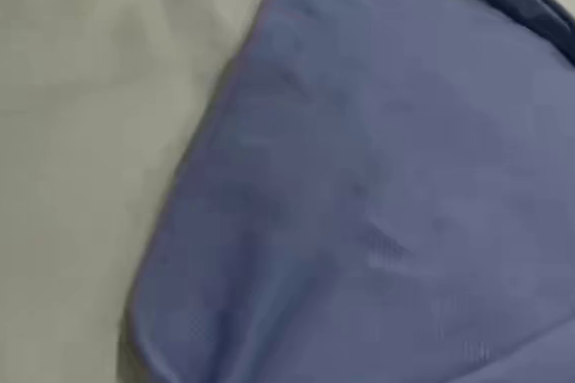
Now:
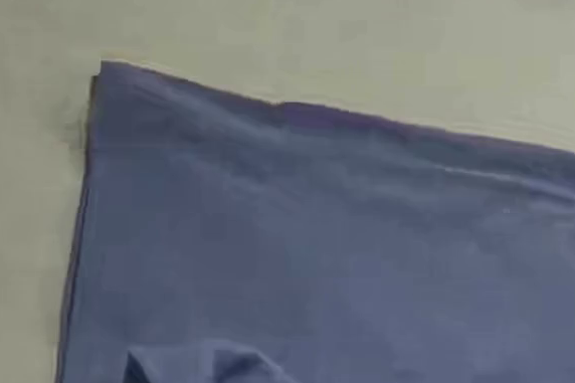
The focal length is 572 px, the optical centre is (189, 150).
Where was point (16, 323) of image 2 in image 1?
out of view
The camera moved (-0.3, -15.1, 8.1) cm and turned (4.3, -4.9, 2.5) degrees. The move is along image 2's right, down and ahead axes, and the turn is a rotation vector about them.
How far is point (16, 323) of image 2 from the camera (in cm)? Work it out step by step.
Same point in image 1: out of view, so can't triangulate
Depth by eye ~ 18.0 cm
